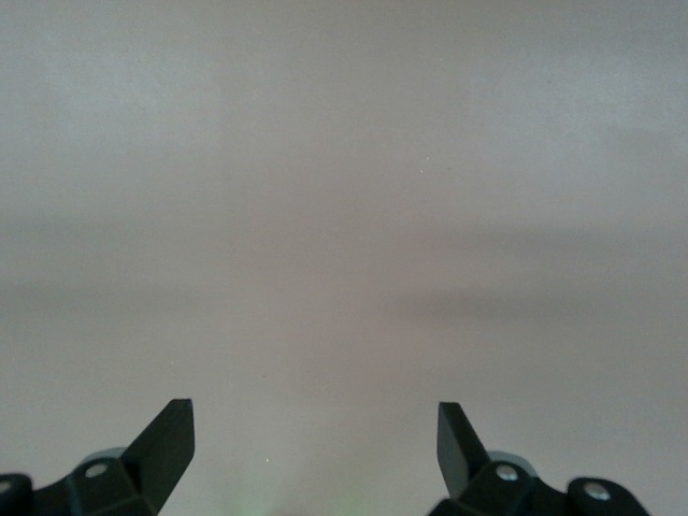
From where this photo was taken, how far away is the surface at (143,127)? Use a full sentence.
The range from the camera to the surface at (143,127) is 48.9cm.

I'm wondering how far the surface at (401,398) is from the surface at (212,274). Use a full sentence.
Between the surface at (212,274) and the surface at (401,398), the distance is 31.0cm.

What is the distance between the surface at (89,161) and the surface at (521,479), measured point to point? Use a full sentence.
The segment joining the surface at (89,161) and the surface at (521,479) has a length of 55.8cm.

What's nearer the camera in this picture, the surface at (87,238) or the surface at (36,468)? Use a full sentence.
Measured from the camera, the closer of the surface at (87,238) and the surface at (36,468) is the surface at (87,238).

